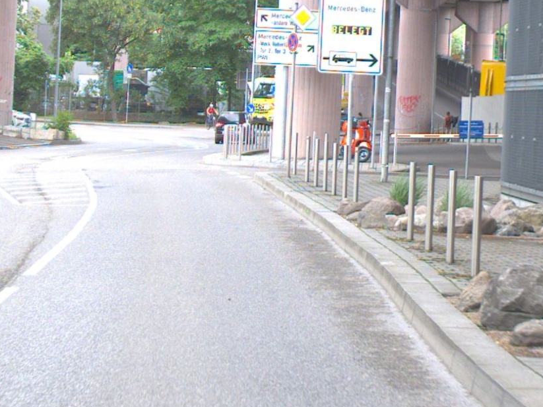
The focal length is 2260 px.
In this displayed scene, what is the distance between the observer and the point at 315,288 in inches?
811

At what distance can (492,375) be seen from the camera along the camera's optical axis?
12.7 metres

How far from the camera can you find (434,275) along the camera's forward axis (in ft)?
65.9

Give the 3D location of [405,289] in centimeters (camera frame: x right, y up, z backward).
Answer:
(120, -77, -2033)

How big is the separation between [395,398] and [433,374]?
121cm

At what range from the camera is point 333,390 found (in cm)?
1290

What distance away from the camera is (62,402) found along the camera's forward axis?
39.7ft

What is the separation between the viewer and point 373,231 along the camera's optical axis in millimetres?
27592

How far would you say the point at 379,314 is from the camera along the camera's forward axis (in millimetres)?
18073

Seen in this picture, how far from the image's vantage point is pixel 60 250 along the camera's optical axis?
25.1m

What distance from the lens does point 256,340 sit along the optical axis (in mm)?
15557

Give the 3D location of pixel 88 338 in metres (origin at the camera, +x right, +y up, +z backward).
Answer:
(-1.27, -0.93, -15.64)

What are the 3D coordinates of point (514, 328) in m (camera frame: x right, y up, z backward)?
(1.61, -0.82, -15.02)
